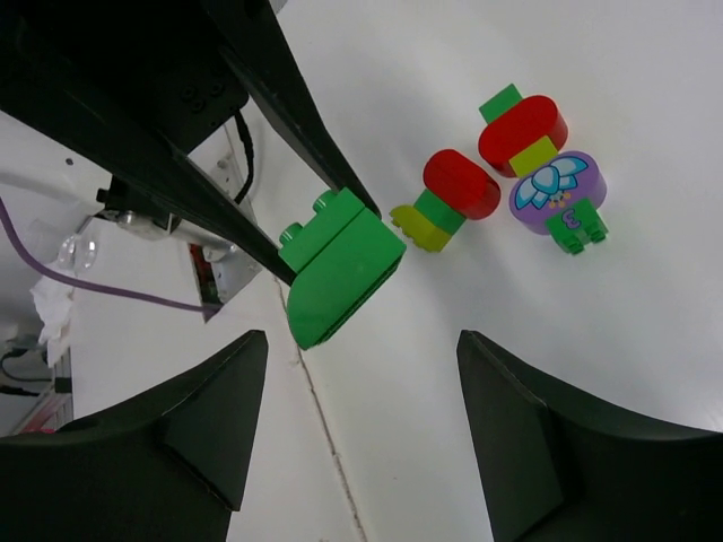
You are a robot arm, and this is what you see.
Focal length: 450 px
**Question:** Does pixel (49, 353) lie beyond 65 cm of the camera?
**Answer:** Yes.

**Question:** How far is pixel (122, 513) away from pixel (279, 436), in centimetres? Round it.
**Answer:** Approx. 42 cm.

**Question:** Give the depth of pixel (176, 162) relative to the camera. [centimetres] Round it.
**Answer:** Approx. 13 cm.

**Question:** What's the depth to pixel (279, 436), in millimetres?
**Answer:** Approx. 454 mm.

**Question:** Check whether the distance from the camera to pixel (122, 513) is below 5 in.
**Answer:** Yes.

